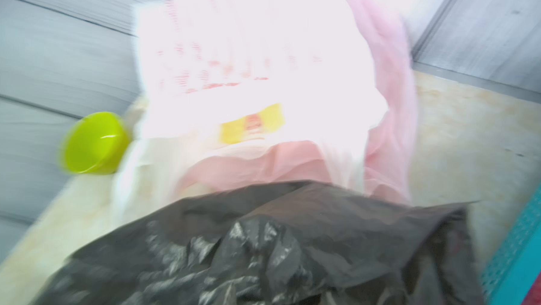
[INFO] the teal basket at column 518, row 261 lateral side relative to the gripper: right
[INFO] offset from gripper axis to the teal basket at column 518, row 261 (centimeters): right: 23.0; down: 7.2
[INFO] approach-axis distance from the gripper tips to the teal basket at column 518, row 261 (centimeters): 7.7
